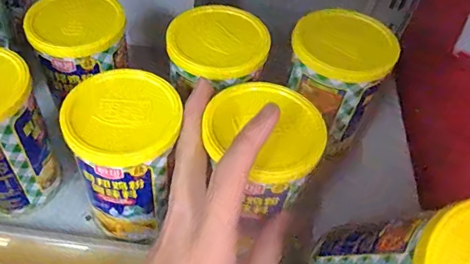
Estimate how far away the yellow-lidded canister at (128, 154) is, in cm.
30.4
